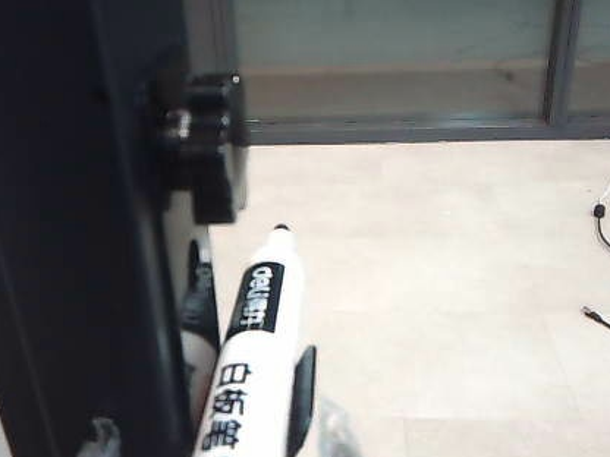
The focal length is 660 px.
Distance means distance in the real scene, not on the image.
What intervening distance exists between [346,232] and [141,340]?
1.642 meters

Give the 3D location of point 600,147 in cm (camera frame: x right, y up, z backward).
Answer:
(92.6, 25.7, -212.0)

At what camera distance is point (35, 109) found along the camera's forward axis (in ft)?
0.254

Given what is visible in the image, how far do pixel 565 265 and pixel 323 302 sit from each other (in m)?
0.574

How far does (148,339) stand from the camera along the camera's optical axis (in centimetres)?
9.7

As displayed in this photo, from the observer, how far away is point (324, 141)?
2.163m

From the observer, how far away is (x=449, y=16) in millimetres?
1975

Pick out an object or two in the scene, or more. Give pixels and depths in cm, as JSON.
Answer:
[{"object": "pen", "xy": [245, 406], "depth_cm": 11.0}]

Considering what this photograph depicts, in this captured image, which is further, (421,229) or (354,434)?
(421,229)

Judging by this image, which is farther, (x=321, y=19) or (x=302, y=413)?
(x=321, y=19)

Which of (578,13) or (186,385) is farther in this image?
(578,13)

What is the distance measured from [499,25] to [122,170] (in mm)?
2086

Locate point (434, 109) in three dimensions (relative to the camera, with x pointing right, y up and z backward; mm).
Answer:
(416, 383, -2130)

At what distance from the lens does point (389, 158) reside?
2.089m

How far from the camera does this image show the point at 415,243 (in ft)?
5.501

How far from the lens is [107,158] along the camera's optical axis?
0.265 feet

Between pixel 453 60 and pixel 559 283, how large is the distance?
832 millimetres

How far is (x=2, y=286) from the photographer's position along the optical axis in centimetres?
9.5
